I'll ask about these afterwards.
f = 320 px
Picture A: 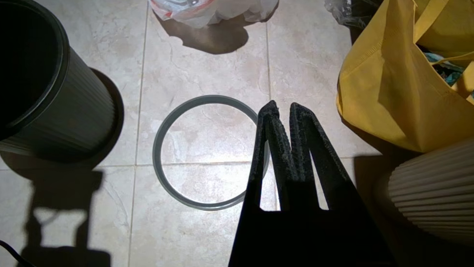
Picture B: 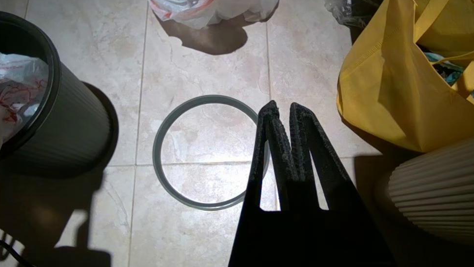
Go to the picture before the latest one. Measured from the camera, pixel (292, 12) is 98 cm away.
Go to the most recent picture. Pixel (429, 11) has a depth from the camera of 51 cm.
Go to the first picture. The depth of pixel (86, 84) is 63 cm.
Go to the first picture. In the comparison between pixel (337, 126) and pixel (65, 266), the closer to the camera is pixel (65, 266).
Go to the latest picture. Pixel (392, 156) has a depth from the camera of 87 cm.
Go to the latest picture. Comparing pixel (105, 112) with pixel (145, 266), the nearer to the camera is pixel (145, 266).
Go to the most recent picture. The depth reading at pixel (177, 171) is 79 cm.
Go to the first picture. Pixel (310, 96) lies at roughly 90 cm from the camera.
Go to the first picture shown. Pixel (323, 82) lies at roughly 93 cm from the camera.
